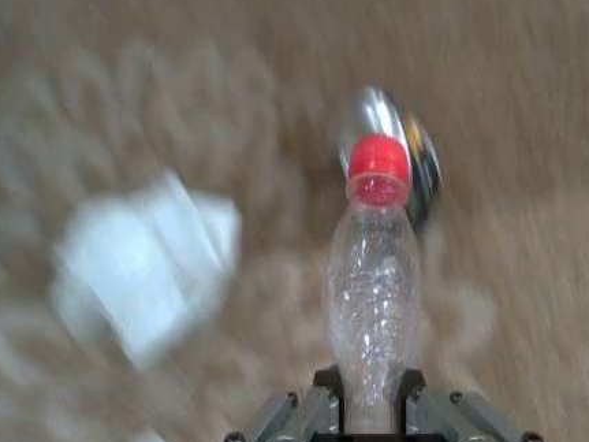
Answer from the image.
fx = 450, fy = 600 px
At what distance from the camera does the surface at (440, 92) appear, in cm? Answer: roughly 37.3 cm
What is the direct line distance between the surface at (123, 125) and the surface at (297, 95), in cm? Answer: roughly 13.1 cm
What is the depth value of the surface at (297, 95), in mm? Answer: roughly 361 mm
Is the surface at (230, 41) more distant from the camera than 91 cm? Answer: nope
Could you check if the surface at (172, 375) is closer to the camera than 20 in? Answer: yep
